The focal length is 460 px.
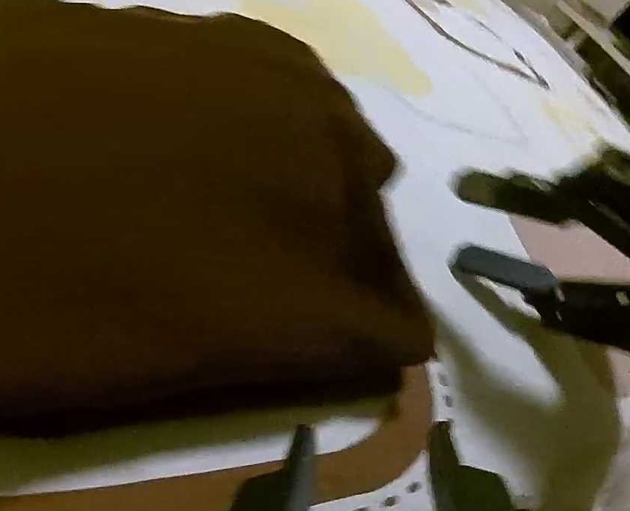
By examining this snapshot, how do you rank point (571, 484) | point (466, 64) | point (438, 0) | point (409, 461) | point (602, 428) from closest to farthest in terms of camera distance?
point (409, 461)
point (571, 484)
point (602, 428)
point (466, 64)
point (438, 0)

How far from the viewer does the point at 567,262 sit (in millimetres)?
330

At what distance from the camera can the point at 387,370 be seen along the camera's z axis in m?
0.190

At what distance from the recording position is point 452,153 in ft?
1.168

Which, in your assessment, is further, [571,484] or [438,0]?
[438,0]

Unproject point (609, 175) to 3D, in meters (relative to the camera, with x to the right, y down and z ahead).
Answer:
(0.116, -0.036, 0.156)

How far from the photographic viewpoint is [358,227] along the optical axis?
0.199 meters

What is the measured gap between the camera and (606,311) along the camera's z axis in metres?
0.224

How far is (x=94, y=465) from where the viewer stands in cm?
12.6

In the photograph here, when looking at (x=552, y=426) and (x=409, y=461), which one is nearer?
(x=409, y=461)

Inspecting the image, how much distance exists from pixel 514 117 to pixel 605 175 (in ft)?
1.192

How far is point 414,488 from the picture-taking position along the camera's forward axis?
167 millimetres

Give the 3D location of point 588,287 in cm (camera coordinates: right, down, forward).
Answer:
(15.6, 1.4, 23.1)

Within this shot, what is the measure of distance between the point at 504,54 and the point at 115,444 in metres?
0.749

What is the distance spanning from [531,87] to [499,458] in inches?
23.07

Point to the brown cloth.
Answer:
(156, 224)

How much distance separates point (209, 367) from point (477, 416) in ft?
0.450

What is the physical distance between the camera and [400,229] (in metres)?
0.268
